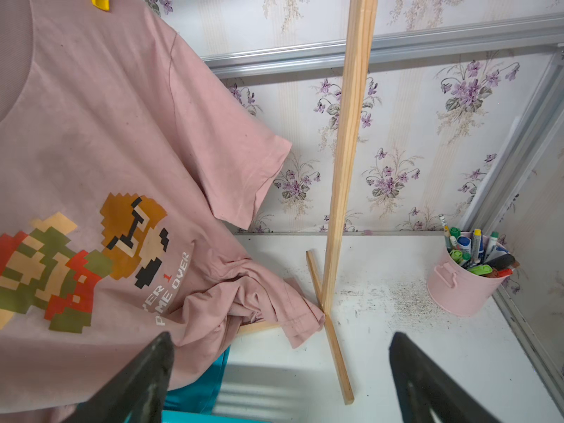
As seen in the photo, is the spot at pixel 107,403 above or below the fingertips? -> The spot at pixel 107,403 appears below the fingertips in the photo.
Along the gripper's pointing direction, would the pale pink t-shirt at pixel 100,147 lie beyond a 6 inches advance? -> yes
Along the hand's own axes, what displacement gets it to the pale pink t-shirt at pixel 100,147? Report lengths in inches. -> Move 8.1 inches to the left, 1.0 inches up and 8.2 inches forward.
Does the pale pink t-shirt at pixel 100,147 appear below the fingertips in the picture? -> No.
